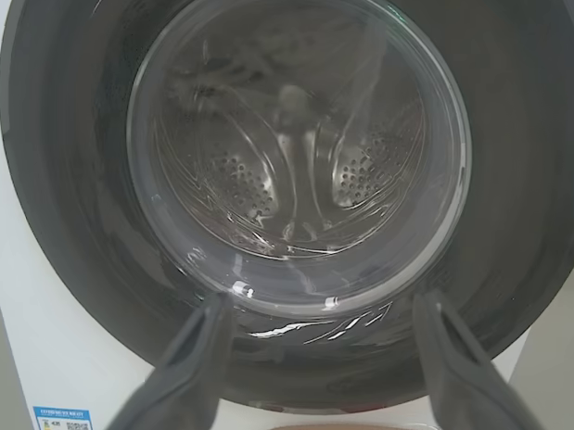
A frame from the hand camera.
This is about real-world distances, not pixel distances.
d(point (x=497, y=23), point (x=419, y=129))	4.4 in
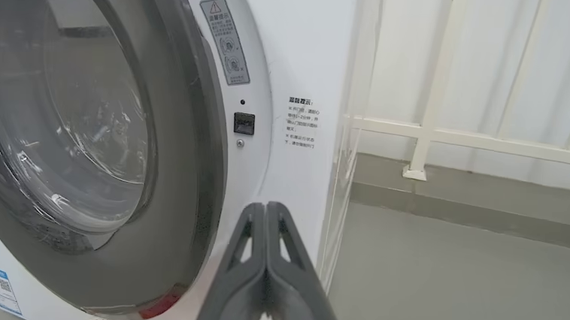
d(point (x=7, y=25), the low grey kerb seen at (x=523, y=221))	52.0 in
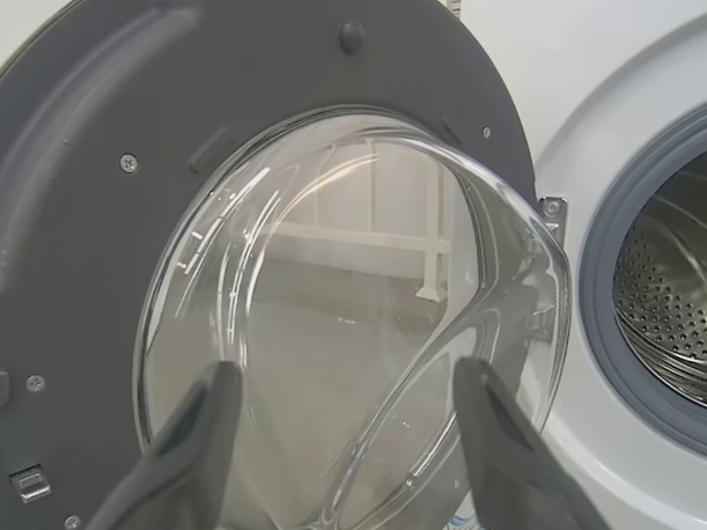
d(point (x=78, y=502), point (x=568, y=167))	18.9 in
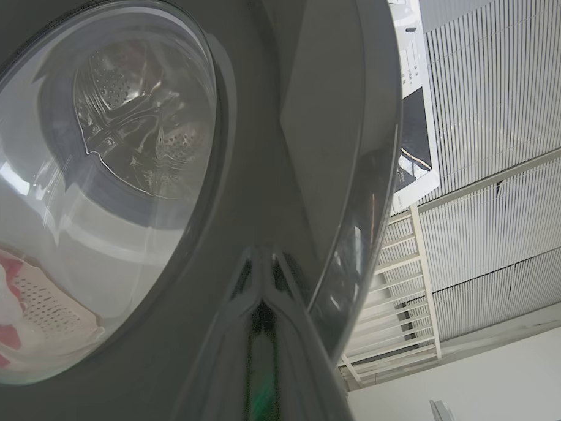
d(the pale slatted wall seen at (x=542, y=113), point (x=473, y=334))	75.7 in
